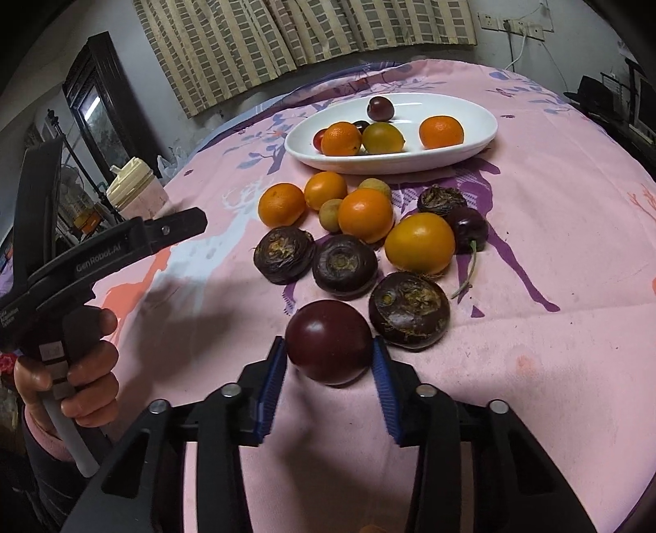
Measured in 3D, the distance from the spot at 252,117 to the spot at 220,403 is 642 mm.
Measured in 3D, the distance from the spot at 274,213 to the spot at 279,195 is 16 mm.
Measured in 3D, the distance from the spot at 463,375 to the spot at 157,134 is 1881 mm.
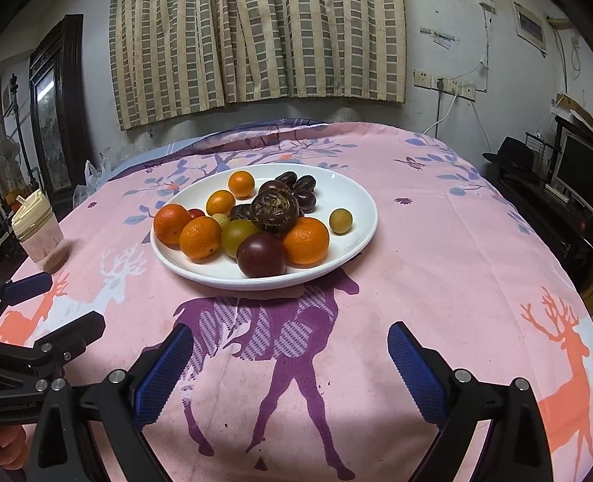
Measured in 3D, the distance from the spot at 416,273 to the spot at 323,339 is 112 mm.
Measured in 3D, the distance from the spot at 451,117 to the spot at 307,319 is 1218 mm.
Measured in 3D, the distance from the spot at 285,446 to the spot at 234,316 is 110 mm.
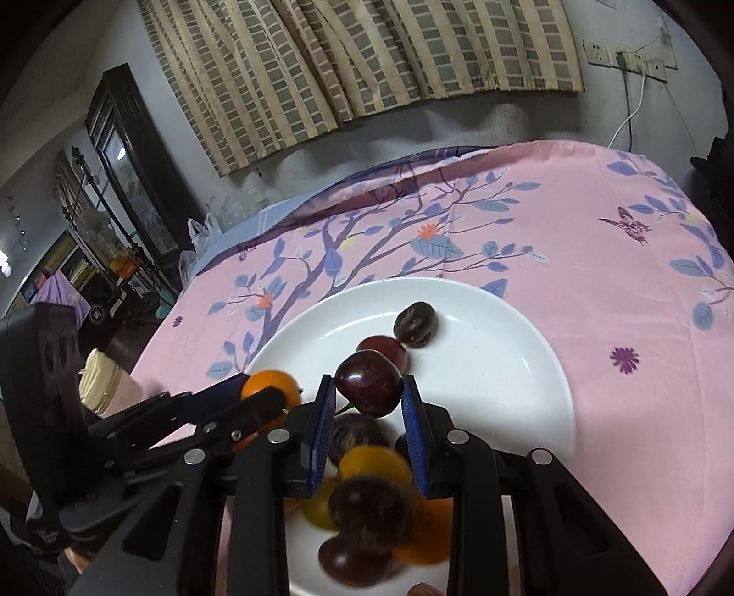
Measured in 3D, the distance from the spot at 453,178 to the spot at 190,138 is 1363 mm.
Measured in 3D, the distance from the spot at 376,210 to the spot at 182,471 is 416 mm.
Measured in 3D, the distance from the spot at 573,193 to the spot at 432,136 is 666 mm.
